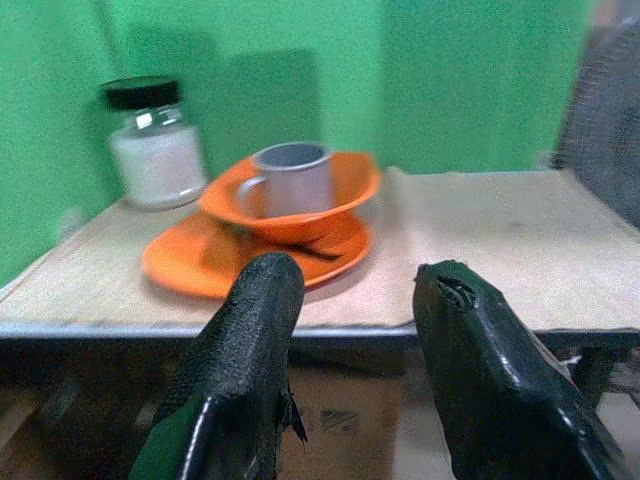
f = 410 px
Which has the larger distance to the camera, pixel <246, 326> or pixel <25, 323>? Return JSON.
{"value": "pixel <25, 323>"}
Is pixel <283, 369> or is pixel <350, 37> the farther one from the camera? Return JSON.
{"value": "pixel <350, 37>"}
depth check: pixel <188, 128> beyond pixel <416, 311>? Return JSON.
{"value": true}
What's the camera's distance to pixel <436, 167>, in cm? Return JSON.
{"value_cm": 59.2}
